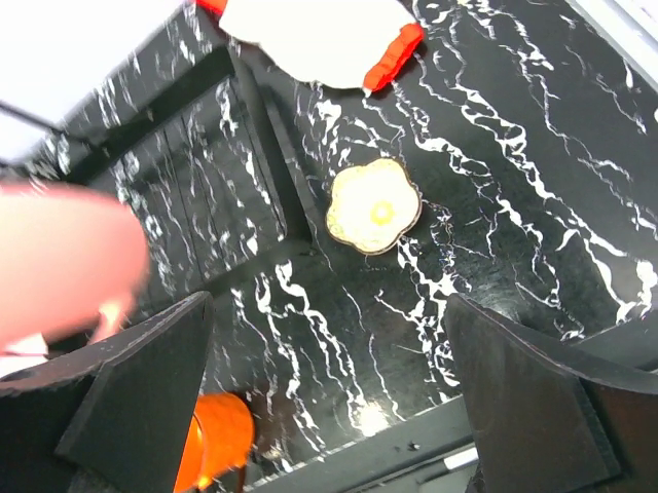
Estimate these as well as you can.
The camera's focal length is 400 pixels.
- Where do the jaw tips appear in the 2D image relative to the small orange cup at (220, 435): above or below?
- Above
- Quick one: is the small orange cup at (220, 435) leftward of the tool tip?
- Yes
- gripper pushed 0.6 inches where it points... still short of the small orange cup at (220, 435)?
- Yes
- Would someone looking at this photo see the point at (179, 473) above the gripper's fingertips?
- No
